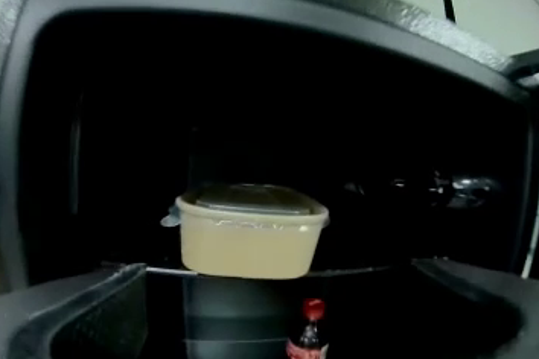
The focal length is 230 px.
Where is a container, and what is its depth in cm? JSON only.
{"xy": [253, 231], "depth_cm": 13.6}
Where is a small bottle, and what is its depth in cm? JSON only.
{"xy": [306, 336], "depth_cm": 26.3}
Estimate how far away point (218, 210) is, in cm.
13.6
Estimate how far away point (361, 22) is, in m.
0.091
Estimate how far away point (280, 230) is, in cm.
13.7
